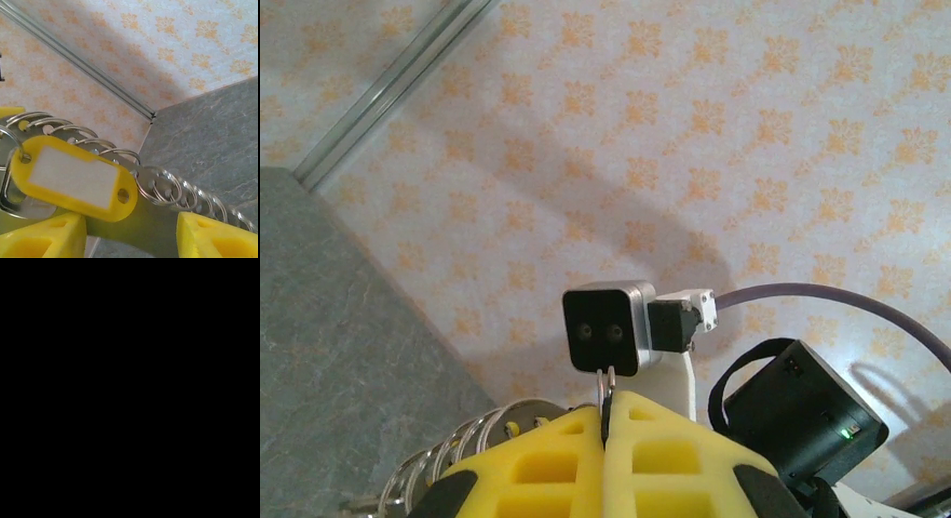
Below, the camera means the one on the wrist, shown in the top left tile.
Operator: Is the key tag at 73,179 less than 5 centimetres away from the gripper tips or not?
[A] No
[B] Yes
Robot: B
